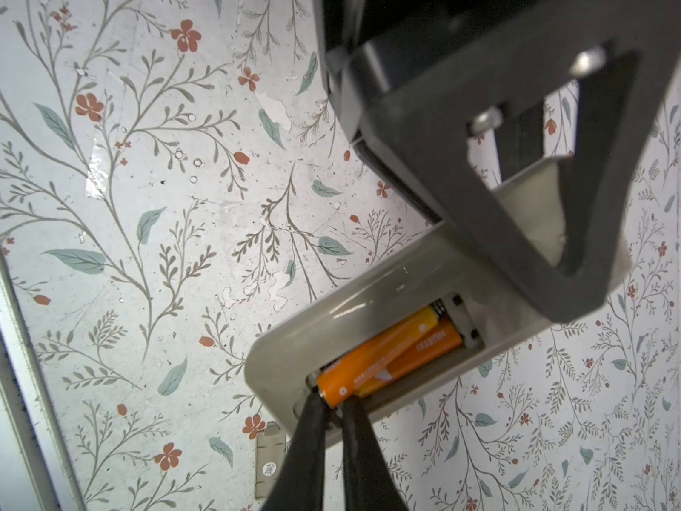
Q: Does the remote control @ x=283, y=366 fall at a range of less than 18 centimetres from the camera?
A: Yes
Q: Does the point at x=20, y=354 fall at a range of less than 30 centimetres from the camera?
A: Yes
Q: Does the point at x=534, y=145 fall at a range of less than 13 centimetres from the camera?
A: Yes
Q: Does the point at x=344, y=211 fall at a range of less than 10 centimetres from the camera?
A: No
Q: Does the point at x=280, y=403 fall at a range of less than 5.1 centimetres from the camera?
A: No
